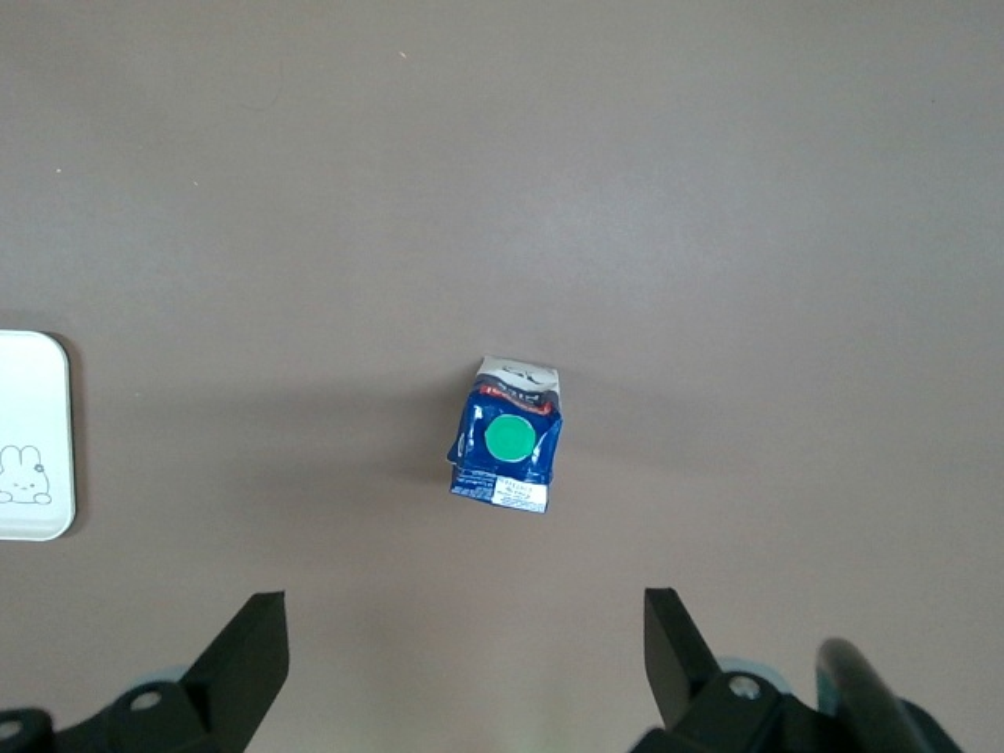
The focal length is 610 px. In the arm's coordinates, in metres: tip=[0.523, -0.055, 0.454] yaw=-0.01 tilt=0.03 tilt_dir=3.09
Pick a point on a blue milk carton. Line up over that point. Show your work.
Blue milk carton: pixel (504, 447)
Going straight down, the gripper lands at: (498, 422)
Error right in the picture: about 0.004 m
Error up in the picture: about -0.017 m
Picture right, in the arm's axes = (cos(yaw), sin(yaw)) = (cos(-0.01), sin(-0.01)) = (1.000, -0.010)
Picture up, in the arm's axes = (-sin(yaw), cos(yaw)) = (0.010, 1.000)
Move = error right * picture right + error up * picture up = 0.004 * (1.000, -0.010) + (-0.017) * (0.010, 1.000) = (0.004, -0.017) m
Goal = tip + move = (0.523, -0.055) + (0.004, -0.017) = (0.527, -0.072) m
Length of the move = sqrt(0.004^2 + (-0.017)^2) = 0.017 m
Lined up to begin with (within 0.02 m)? 0.017 < 0.02, so yes
